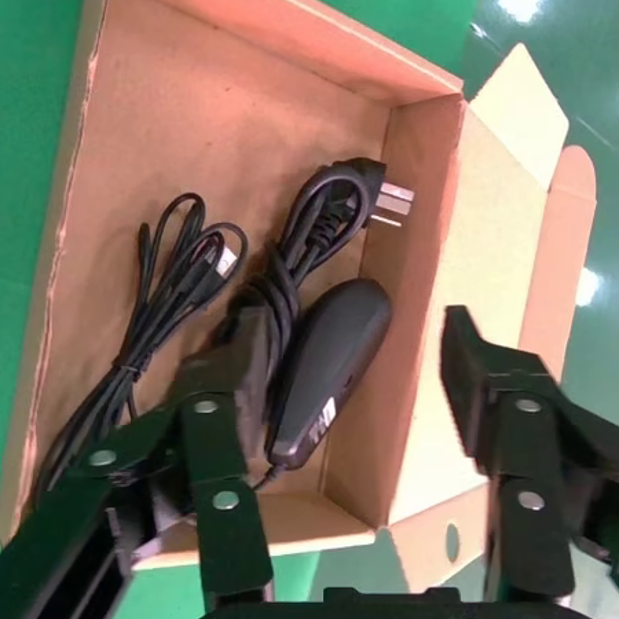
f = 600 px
<question>What's the physical length of the mouse? [inches]</question>
<answer>3.8 inches</answer>
<question>Estimate how far from the lens the mouse is. [inches]</question>
<answer>10.9 inches</answer>
